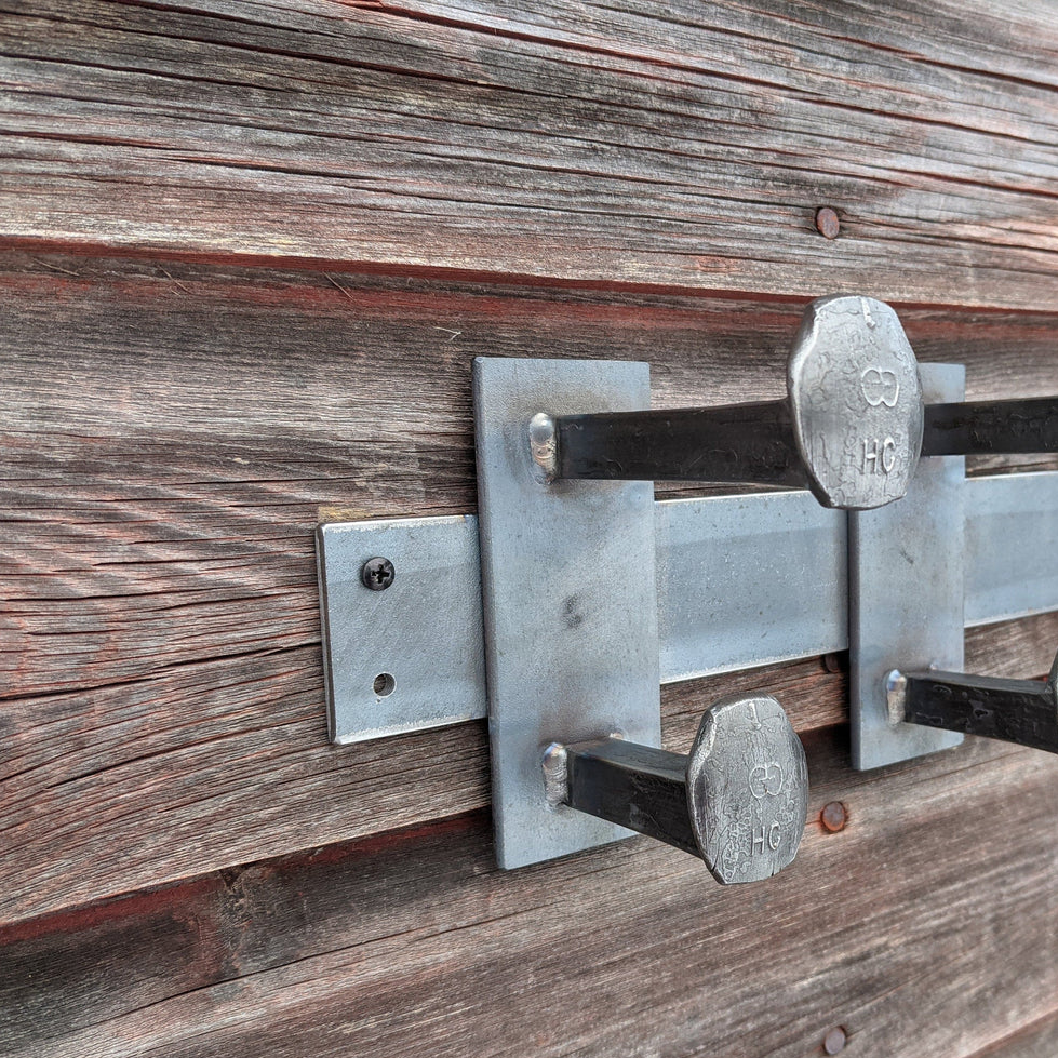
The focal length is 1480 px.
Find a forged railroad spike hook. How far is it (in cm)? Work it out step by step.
Pixel: (773, 438)
Edge pixels: (538, 466), (920, 391)
Size in the image = sqrt((920 - 538)^2 + (466 - 391)^2) = 389 px
Actual size: about 7.9 cm
Distance = focal length * actual size / size in the image = 1480 * 7.9 / 389 = 30.1 cm
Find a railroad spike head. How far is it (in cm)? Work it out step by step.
Pixel: (855, 402)
Edge pixels: (846, 297), (865, 508)
Size in the image = sqrt((865 - 846)^2 + (508 - 297)^2) = 212 px
Actual size: about 4.3 cm
Distance = focal length * actual size / size in the image = 1480 * 4.3 / 212 = 30.0 cm
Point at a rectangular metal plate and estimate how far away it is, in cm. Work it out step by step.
Pixel: (559, 597)
Edge pixels: (559, 363), (559, 855)
Size in the image = 855 - 363 = 492 px
Actual size: about 12.1 cm
Distance = focal length * actual size / size in the image = 1480 * 12.1 / 492 = 36.4 cm
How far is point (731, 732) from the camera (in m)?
0.32
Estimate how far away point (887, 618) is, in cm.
43.0
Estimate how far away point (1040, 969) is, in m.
0.51
